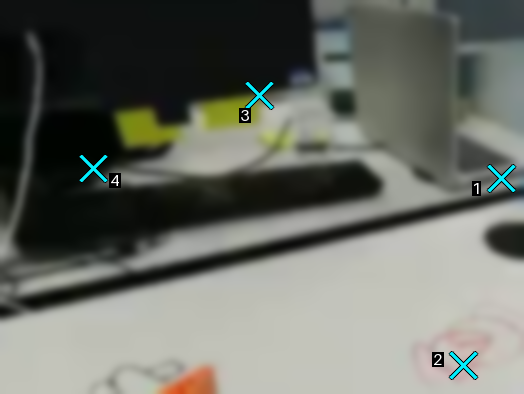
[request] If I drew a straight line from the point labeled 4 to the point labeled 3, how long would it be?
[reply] 278 millimetres
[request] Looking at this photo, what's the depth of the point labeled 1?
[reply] 661 millimetres
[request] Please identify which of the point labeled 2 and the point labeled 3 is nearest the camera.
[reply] The point labeled 2
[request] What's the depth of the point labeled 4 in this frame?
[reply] 814 millimetres
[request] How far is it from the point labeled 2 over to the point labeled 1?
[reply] 389 millimetres
